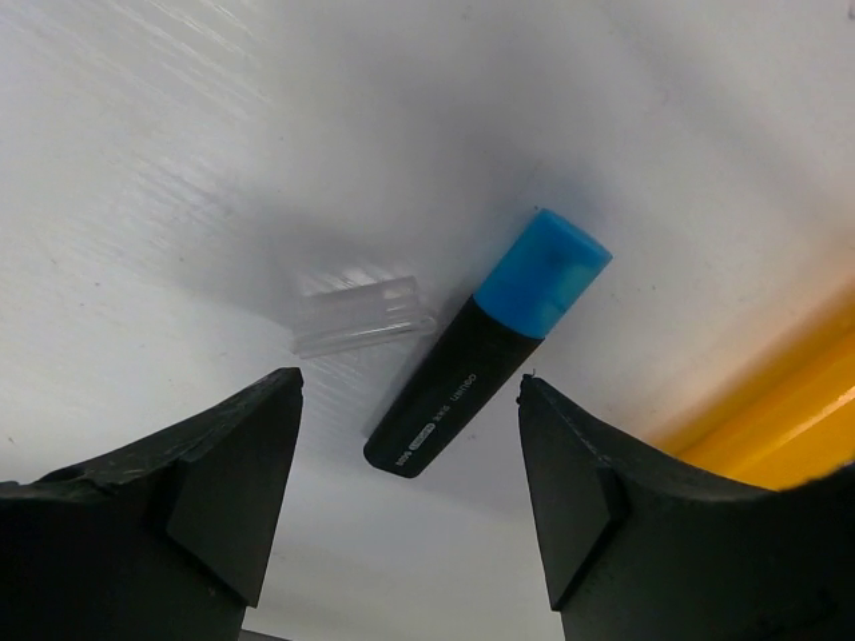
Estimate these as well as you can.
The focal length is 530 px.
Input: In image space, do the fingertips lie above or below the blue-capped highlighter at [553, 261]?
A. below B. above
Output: A
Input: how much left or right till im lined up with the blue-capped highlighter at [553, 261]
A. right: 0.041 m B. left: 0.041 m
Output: A
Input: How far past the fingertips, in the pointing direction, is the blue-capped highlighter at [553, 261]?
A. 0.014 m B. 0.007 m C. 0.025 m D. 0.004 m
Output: C
